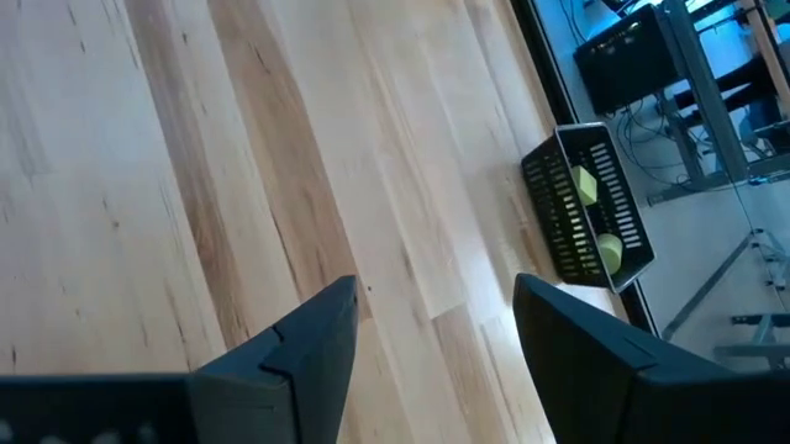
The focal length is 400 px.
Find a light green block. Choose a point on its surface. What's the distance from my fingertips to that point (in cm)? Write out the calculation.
Where the fingertips would meet: at (442, 291), depth ≈ 10.9 cm
Light green block: at (590, 183), depth ≈ 41.5 cm
Ahead = object depth - fingertip depth = 41.5 - 10.9 = 30.6 cm
Right of the fingertips ≈ 18.4 cm
Down from the fingertips ≈ -6.0 cm
Distance = sqrt(ahead^2 + right^2 + down^2) = sqrt(30.6^2 + 18.4^2 + (-6.0)^2) = 36.2 cm
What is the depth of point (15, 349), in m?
0.157
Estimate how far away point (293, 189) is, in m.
0.247
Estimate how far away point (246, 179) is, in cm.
23.1
